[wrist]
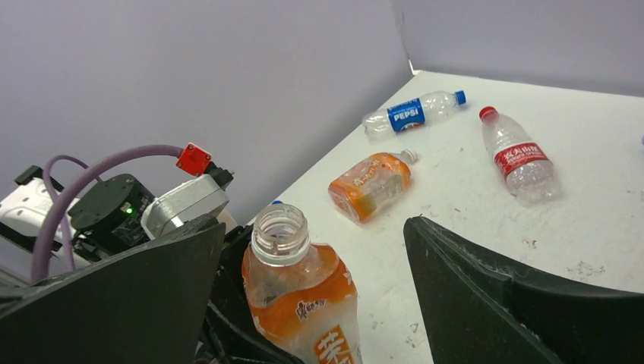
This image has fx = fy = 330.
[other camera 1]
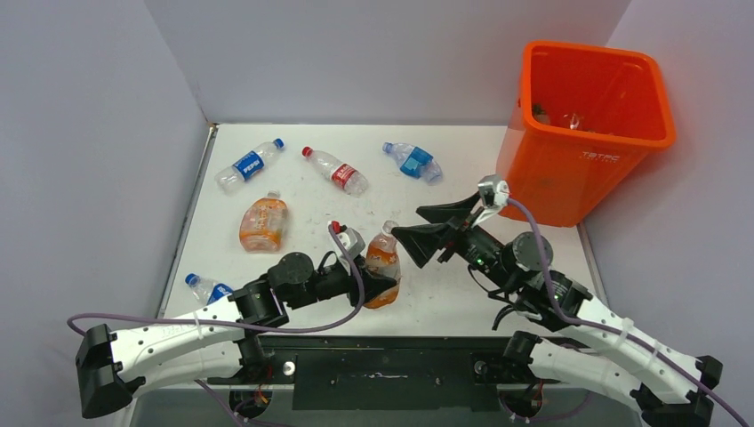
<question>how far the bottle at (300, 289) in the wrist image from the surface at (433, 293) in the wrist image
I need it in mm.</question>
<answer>The distance is about 92 millimetres.</answer>
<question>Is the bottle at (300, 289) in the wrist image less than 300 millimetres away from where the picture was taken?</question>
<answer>yes</answer>
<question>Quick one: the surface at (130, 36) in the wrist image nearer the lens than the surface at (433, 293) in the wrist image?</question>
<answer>no</answer>
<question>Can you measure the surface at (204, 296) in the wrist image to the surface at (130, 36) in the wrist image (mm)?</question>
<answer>Roughly 632 millimetres.</answer>
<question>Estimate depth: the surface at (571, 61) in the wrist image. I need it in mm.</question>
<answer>616 millimetres from the camera.</answer>
